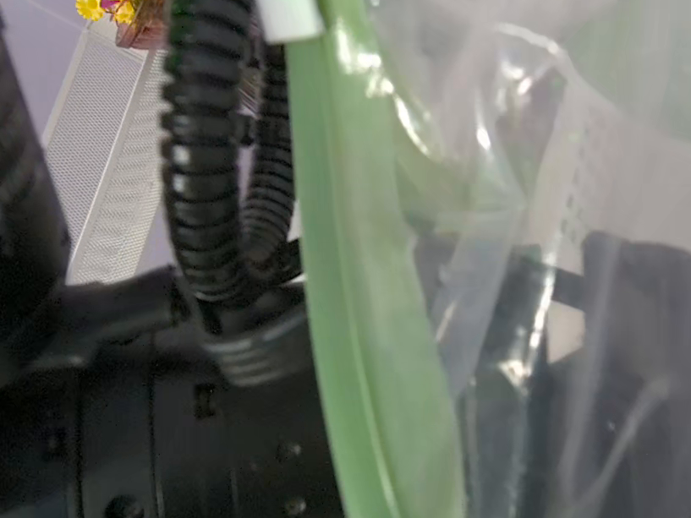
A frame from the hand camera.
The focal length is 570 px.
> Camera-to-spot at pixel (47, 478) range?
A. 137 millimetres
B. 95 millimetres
B
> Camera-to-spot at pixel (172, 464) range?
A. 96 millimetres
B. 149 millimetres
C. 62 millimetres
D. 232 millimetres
A
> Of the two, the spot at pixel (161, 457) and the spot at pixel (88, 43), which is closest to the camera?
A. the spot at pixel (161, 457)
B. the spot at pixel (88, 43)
A
